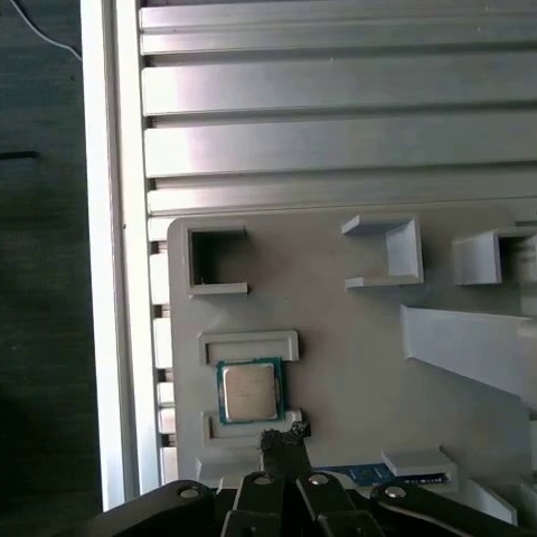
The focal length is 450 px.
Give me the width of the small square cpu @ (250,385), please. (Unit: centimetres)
Width-wise, the small square cpu @ (250,385) comes in at 3.7 cm.
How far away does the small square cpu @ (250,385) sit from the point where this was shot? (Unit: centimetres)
Looking through the camera, the small square cpu @ (250,385) is about 25.6 cm away.
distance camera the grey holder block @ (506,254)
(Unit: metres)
The camera sees the grey holder block @ (506,254) at a depth of 0.258 m.
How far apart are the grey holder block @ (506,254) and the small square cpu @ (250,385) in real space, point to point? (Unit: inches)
From the grey holder block @ (506,254) to the small square cpu @ (250,385) it is 6.6 in.
